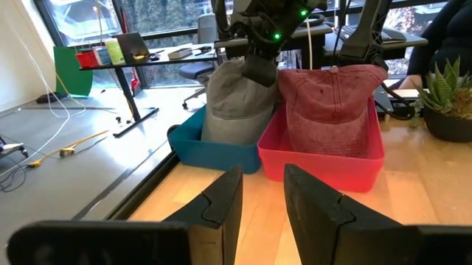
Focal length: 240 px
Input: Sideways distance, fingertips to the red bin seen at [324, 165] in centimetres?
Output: Right by 11.7 cm.
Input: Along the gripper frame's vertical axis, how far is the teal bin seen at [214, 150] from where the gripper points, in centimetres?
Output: Down by 12.0 cm.
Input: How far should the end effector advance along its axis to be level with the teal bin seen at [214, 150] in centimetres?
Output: Roughly 30.1 cm.
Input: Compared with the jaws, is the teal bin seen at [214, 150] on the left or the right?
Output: Left.
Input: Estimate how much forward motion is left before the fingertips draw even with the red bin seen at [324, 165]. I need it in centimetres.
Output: Roughly 22.0 cm.
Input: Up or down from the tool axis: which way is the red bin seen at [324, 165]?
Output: Down.
